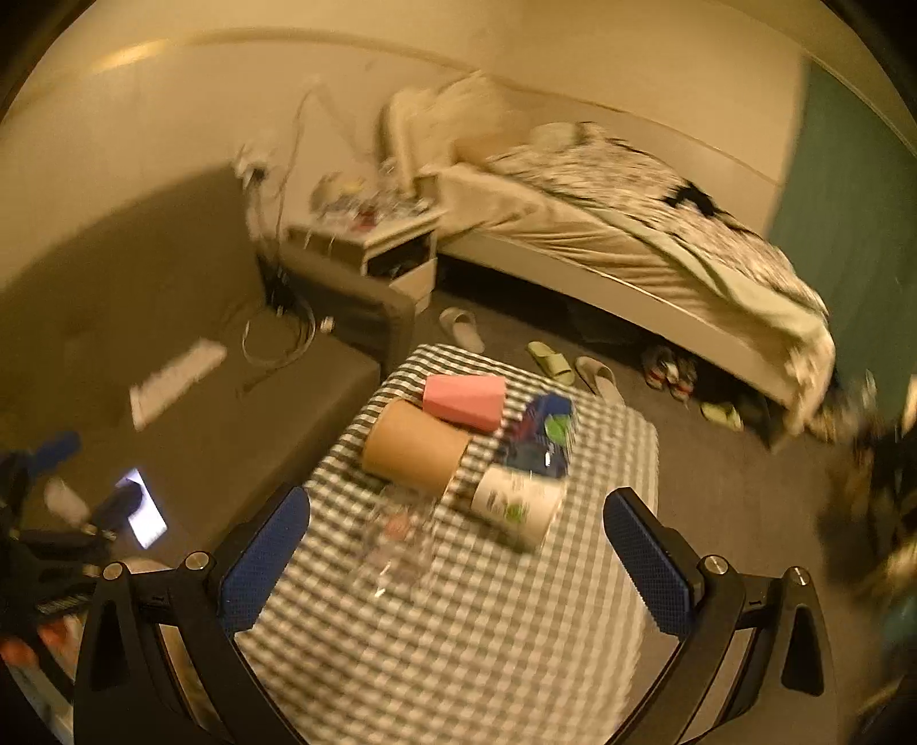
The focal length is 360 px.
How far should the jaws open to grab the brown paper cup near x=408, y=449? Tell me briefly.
0.09m

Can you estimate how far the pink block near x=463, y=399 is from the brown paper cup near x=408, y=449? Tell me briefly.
It comes to 0.11m.

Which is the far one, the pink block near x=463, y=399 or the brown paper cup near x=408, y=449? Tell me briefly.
The pink block, it's more distant.

